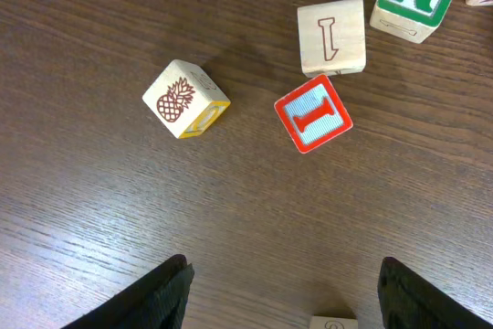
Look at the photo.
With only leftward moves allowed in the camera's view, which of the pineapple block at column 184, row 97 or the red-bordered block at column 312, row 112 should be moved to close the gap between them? the red-bordered block
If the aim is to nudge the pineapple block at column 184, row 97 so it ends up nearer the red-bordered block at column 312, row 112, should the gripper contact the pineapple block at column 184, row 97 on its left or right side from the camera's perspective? left
